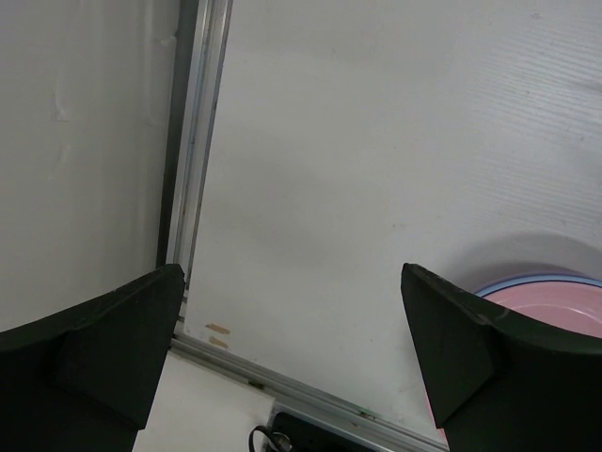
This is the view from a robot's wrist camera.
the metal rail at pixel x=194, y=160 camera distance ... 40 centimetres.
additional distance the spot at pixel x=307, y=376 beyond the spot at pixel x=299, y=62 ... 8 centimetres.
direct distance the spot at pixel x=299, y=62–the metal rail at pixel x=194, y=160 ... 16 centimetres.
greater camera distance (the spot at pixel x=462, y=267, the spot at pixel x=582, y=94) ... The spot at pixel x=462, y=267.
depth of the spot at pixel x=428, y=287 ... 12 centimetres.
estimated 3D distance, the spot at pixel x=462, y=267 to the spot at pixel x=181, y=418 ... 40 centimetres.
